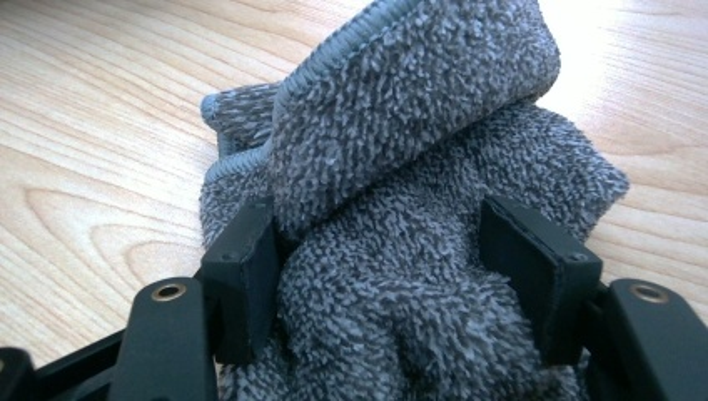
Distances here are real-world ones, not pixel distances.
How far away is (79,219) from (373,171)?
0.102 meters

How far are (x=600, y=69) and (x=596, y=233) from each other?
0.087 metres

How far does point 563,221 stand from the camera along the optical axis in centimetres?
8.9

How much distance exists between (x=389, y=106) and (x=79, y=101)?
0.457 ft

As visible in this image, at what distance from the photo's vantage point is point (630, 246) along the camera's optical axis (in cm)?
11.6

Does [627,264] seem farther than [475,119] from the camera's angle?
Yes

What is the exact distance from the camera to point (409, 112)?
0.076 m

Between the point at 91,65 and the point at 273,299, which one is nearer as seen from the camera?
the point at 273,299

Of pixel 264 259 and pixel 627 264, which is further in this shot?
pixel 627 264

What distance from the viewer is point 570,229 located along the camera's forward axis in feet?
0.293

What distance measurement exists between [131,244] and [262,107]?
6.0 cm

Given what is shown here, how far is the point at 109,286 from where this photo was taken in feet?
0.349

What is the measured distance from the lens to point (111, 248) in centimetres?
11.3

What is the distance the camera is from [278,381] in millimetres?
69

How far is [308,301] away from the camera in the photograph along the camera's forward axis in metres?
0.074

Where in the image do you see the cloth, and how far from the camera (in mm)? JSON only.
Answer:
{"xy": [418, 126], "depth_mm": 77}

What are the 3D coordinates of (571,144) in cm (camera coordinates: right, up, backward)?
(5.6, 1.5, -9.2)

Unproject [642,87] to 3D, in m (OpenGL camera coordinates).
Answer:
(0.126, 0.049, -0.156)
